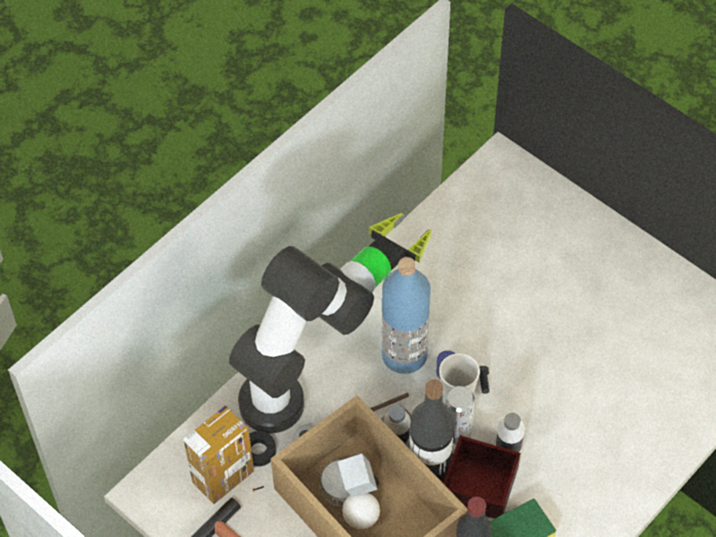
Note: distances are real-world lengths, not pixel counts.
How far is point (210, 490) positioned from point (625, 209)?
1022 mm

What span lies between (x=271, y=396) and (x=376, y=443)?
0.723ft

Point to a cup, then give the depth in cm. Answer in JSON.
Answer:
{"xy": [458, 372], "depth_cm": 317.7}

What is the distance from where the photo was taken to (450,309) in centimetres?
331.7

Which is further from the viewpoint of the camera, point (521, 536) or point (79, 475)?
point (79, 475)

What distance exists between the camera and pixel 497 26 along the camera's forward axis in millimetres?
4839

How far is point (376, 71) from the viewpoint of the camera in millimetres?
3328

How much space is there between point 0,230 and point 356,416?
1.69 m

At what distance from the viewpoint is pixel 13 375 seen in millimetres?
2942

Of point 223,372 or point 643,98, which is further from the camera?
point 223,372

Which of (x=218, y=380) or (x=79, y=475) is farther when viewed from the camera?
(x=218, y=380)

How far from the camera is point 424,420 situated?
2934mm

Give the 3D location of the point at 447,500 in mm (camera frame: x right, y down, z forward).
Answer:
(156, 407, 2972)

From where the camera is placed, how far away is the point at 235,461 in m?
3.04

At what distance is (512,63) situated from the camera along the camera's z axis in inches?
132.10

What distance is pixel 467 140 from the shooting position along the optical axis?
15.134ft

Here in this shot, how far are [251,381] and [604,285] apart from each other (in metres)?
0.76

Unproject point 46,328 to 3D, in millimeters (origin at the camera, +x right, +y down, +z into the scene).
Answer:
(-787, 153, 4295)
